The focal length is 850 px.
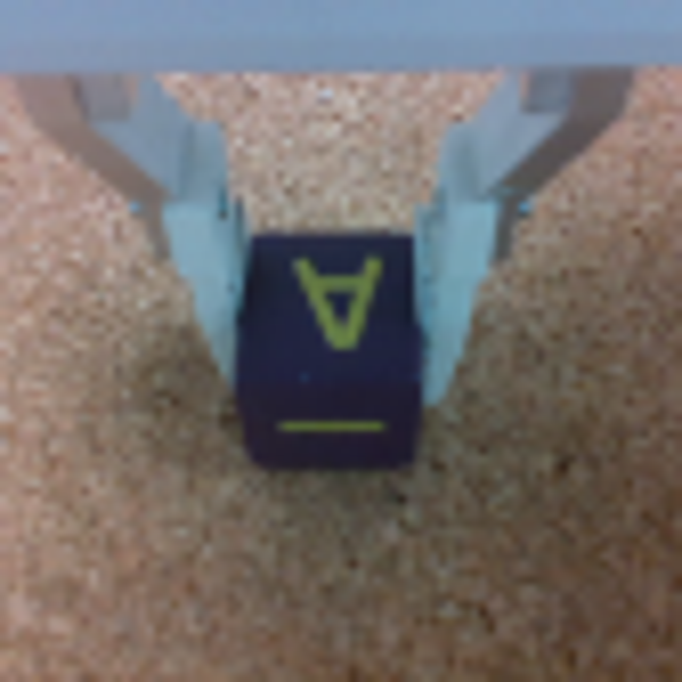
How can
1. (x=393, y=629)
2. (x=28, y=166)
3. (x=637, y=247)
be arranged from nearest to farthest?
(x=393, y=629)
(x=637, y=247)
(x=28, y=166)

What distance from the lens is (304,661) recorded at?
0.511 ft

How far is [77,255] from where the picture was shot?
21.3 centimetres

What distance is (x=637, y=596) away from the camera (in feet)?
0.519

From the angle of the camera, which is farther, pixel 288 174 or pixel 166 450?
pixel 288 174

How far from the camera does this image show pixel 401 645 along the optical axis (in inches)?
6.14

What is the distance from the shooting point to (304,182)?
0.219 meters

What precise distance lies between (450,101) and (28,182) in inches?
4.50

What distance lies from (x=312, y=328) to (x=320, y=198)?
6.4cm

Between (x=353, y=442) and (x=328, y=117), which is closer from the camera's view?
(x=353, y=442)

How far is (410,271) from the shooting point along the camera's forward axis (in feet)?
0.550

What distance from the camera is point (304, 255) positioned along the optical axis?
0.171 m

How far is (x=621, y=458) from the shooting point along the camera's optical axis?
17.3 centimetres

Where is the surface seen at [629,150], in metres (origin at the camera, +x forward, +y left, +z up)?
(0.218, -0.071, 0.049)

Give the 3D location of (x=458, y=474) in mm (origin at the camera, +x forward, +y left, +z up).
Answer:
(173, -22, -27)

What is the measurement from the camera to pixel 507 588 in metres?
0.160

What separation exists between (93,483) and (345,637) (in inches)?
2.43

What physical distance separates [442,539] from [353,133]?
0.372ft

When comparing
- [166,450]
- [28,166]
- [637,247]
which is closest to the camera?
[166,450]

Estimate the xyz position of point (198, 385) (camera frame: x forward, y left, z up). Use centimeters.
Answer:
(18.9, 3.3, -1.0)

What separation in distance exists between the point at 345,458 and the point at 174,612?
0.044 m
